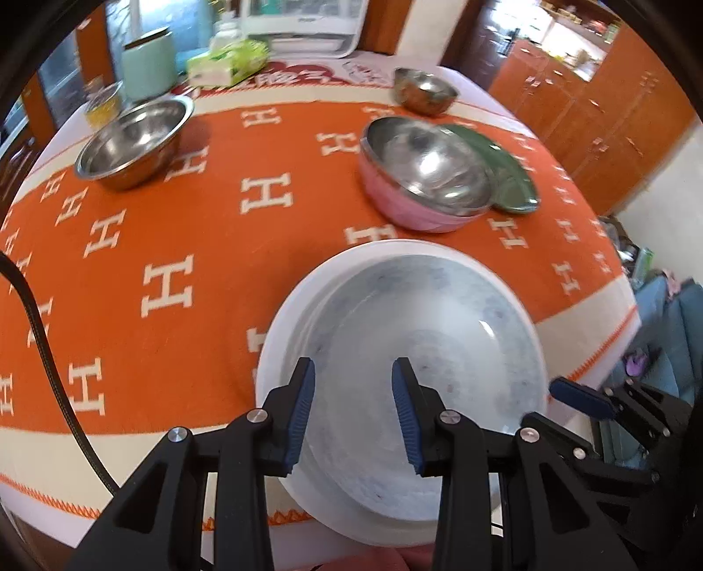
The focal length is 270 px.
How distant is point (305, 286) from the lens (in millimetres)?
177

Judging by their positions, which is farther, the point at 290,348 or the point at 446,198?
the point at 446,198

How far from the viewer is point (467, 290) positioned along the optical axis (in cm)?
20.5

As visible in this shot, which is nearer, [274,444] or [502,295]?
[274,444]

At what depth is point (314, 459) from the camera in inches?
5.09

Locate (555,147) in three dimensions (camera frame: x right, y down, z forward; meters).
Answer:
(1.426, -1.044, 1.248)

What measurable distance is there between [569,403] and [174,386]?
0.907ft

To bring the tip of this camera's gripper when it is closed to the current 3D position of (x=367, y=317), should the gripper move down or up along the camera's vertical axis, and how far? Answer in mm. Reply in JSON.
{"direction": "up", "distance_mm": 21}

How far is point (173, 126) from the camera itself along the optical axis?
0.722 ft

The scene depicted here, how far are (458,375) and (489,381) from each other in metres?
0.030

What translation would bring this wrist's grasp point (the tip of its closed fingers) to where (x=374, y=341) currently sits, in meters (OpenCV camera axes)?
(0.017, -0.005, 0.052)

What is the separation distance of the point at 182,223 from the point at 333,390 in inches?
7.37

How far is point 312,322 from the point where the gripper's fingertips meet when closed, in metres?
0.047

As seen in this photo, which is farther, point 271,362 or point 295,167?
point 295,167

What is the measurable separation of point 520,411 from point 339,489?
154 mm

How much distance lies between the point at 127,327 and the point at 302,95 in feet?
1.255

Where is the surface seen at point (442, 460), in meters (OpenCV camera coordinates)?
(0.026, 0.046, 0.064)

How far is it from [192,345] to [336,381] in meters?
0.102

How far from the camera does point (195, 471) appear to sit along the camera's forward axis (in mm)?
56

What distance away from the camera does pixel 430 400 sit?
0.088 metres

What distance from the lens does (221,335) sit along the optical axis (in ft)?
0.559

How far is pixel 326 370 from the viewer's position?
0.541 feet

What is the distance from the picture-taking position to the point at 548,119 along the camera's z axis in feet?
3.903

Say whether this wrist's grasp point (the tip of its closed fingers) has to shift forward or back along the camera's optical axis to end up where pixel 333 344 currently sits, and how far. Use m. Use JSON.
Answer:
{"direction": "forward", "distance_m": 0.041}

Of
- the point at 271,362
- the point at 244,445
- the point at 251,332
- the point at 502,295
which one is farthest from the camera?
the point at 502,295

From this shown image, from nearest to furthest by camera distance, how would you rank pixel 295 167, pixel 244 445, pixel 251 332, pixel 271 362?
1. pixel 244 445
2. pixel 271 362
3. pixel 251 332
4. pixel 295 167

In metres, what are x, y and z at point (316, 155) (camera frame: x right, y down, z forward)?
(-0.035, -0.152, 0.260)
